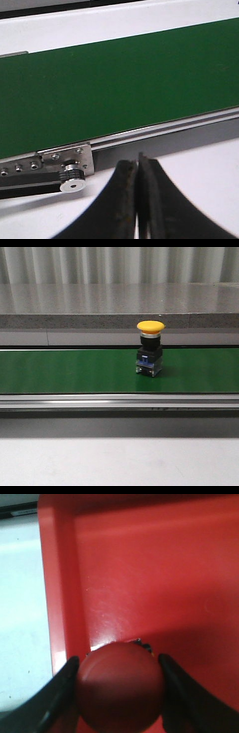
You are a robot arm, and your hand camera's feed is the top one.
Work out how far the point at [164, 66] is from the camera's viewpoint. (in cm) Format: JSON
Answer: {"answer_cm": 37.1}
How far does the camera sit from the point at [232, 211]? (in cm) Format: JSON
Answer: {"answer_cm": 33.2}
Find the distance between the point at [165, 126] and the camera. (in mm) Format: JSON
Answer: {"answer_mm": 324}
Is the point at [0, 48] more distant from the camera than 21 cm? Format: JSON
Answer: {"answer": true}
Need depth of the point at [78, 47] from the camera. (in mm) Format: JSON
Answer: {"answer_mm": 397}
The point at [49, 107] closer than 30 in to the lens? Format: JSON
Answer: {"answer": true}
